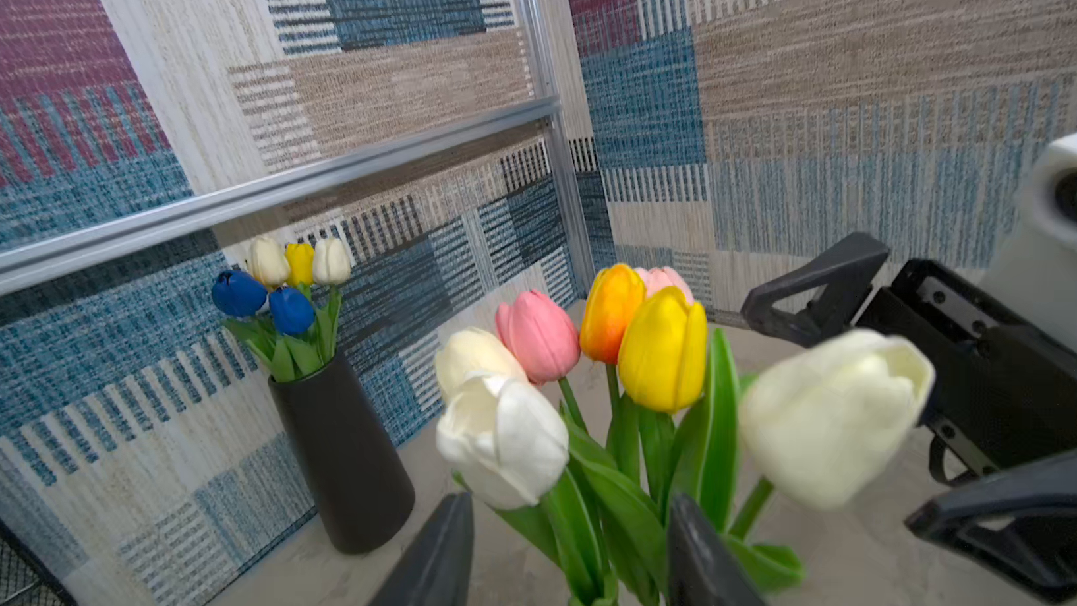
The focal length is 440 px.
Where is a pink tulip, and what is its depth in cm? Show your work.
Location: (534, 326)
Endpoints: (515, 302), (567, 372)
Apparent size = √((567 - 515)² + (372 - 302)²) = 87 px
Real size ≈ 3.9 cm
Depth = focal length × real size / apparent size = 440 × 3.9 / 87 = 19.7 cm
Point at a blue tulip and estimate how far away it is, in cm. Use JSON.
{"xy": [240, 293], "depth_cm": 38.2}
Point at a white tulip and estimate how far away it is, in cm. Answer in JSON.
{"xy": [499, 428], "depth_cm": 12.3}
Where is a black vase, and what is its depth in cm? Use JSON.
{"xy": [346, 452], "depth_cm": 47.0}
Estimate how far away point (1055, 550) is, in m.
0.152
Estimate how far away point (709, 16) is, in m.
0.620
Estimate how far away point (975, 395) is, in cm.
19.5
